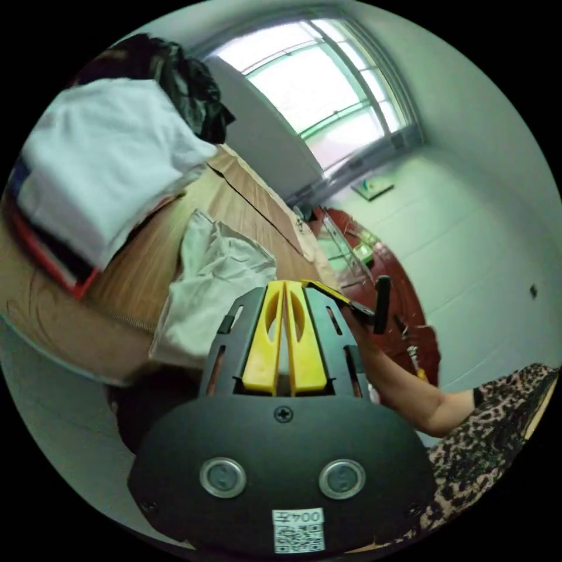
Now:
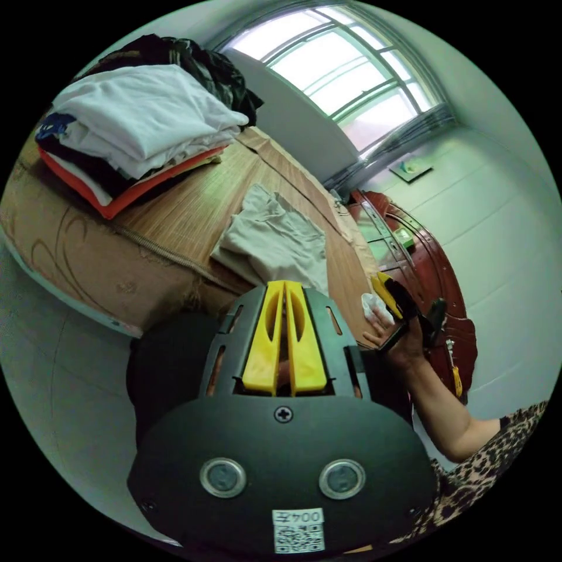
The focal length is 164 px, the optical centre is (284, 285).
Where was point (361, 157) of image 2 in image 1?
[325, 175]
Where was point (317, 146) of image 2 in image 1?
[282, 162]
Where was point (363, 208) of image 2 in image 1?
[324, 225]
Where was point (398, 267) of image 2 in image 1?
[358, 282]
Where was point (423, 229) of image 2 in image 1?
[381, 244]
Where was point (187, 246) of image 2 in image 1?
[157, 313]
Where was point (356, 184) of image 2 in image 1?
[318, 201]
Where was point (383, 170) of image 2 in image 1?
[345, 188]
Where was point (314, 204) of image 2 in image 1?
[276, 226]
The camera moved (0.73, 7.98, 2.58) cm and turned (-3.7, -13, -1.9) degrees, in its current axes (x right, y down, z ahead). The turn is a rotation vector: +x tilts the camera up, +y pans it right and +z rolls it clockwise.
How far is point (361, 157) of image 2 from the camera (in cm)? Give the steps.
Match in image 1: (325, 175)
Lens distortion: too large to triangulate
Depth by eye ~ 199.3 cm
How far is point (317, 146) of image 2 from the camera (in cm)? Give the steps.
Match in image 1: (282, 162)
Lens distortion: too large to triangulate
Depth by eye ~ 188.8 cm
